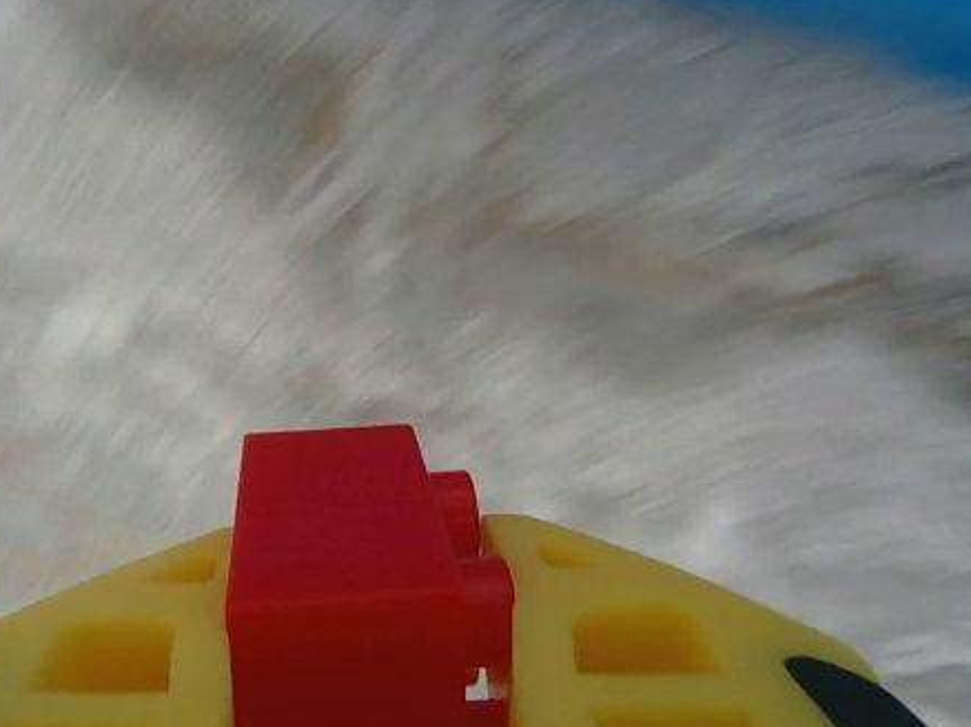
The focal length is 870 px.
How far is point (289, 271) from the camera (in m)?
0.23
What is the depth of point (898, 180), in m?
0.23
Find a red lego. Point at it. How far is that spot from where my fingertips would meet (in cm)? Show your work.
Where the fingertips would meet: at (372, 565), depth: about 9.3 cm
Red lego: at (360, 592), depth: about 6.6 cm
Ahead = object depth - fingertip depth = 6.6 - 9.3 = -2.7 cm
Right of the fingertips: about -0.1 cm
Down from the fingertips: about -0.8 cm
Straight-line distance = sqrt(ahead^2 + right^2 + down^2) = sqrt((-2.7)^2 + (-0.1)^2 + (-0.8)^2) = 2.8 cm
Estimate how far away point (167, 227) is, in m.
0.23
